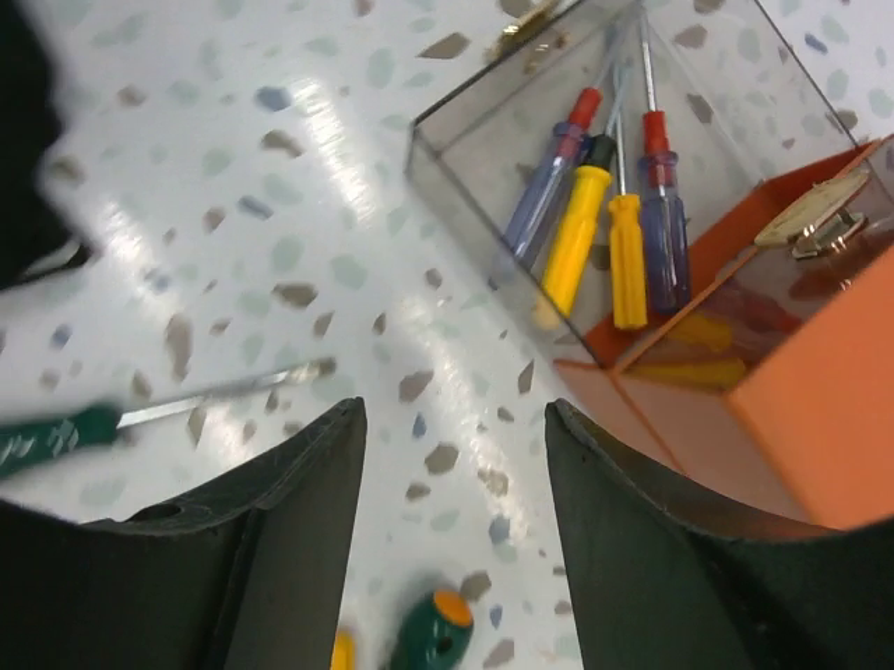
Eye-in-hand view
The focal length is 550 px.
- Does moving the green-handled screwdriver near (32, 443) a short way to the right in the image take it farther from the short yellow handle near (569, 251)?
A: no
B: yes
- A
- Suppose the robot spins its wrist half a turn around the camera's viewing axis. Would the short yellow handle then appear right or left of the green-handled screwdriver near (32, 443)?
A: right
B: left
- B
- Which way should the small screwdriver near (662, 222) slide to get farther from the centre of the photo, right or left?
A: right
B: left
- A
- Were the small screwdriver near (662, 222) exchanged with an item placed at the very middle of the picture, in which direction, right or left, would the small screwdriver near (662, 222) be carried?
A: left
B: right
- A
